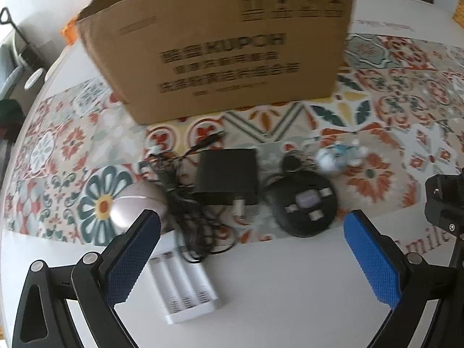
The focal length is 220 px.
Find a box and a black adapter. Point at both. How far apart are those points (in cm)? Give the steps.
Box: at (235, 26), depth ≈ 15.4 cm
Black adapter: at (225, 179), depth ≈ 17.2 cm
Difference across the image ≈ 11.8 cm
Depth difference = 17.2 − 15.4 = 1.8 cm
Total distance = √(difference across the image² + depth difference²) = √(11.8² + 1.8²) = 11.9 cm
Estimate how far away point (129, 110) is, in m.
0.215
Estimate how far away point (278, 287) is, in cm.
15.0
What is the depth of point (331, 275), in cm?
15.1
